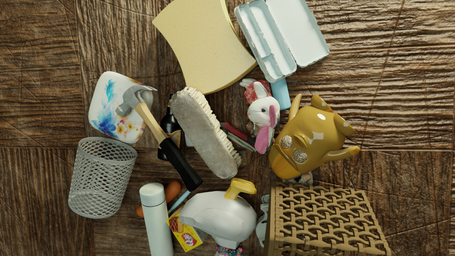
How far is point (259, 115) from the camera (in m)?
0.76
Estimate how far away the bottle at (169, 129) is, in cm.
90.6
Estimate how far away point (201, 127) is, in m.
0.82
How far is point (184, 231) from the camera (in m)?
0.89
